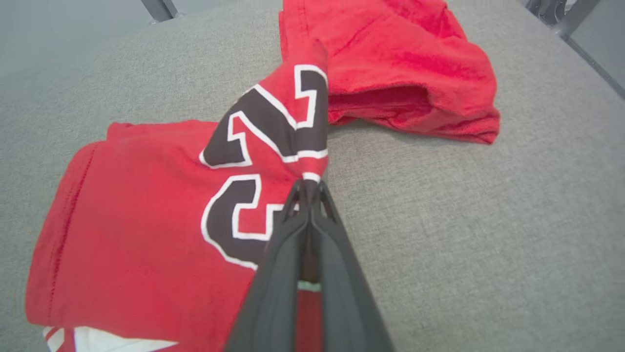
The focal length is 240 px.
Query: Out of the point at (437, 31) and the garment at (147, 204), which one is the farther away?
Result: point at (437, 31)
